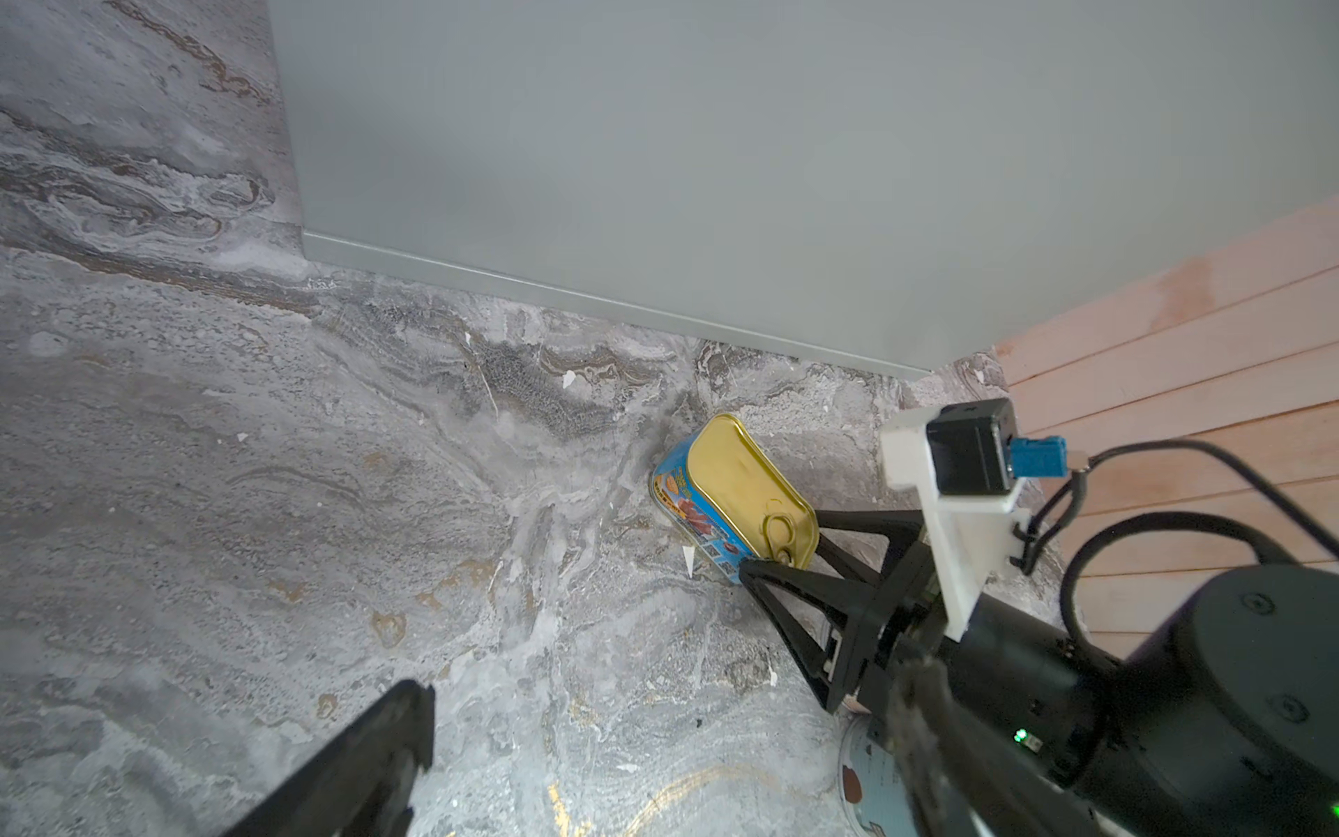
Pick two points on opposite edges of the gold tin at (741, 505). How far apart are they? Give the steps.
Real span ≈ 6.6 cm
Edge pixels: (696, 544), (780, 473)
Span in the image = √((780 − 696)² + (544 − 473)²) = 110 px
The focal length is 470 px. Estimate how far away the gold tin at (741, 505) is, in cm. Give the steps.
Depth = focal length × real span ÷ span in the image = 470 × 6.6 ÷ 110 = 28.2 cm
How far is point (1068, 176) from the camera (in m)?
0.24
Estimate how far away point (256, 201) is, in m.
0.24
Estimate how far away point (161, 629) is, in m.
0.18
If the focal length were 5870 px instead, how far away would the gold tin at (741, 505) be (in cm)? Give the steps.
Depth = focal length × real span ÷ span in the image = 5870 × 6.6 ÷ 110 = 352.2 cm
